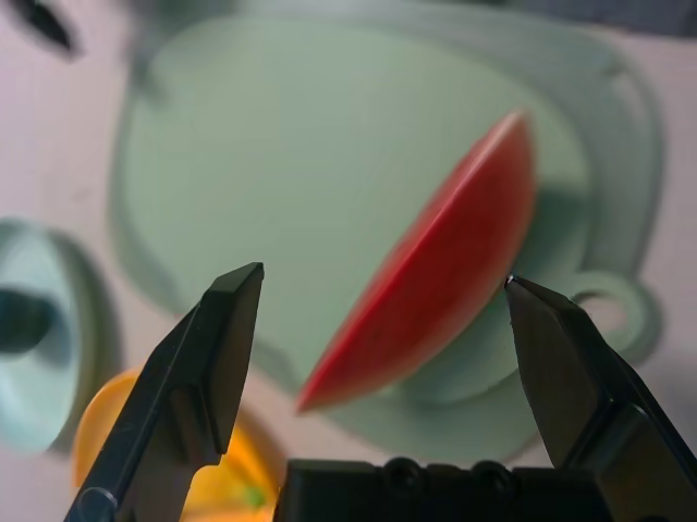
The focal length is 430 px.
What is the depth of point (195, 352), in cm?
8.4
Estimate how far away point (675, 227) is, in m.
0.159
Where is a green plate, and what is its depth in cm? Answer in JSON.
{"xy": [296, 136], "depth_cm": 25.2}
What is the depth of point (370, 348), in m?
0.165
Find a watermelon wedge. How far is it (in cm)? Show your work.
Position in the image: (443, 271)
Edge pixels: (348, 399), (532, 154)
Apparent size = √((532 - 348)² + (399 - 154)²) = 306 px
Actual size ≈ 11.7 cm
Depth = focal length · actual size / apparent size = 430 · 11.7 / 306 = 16.4 cm
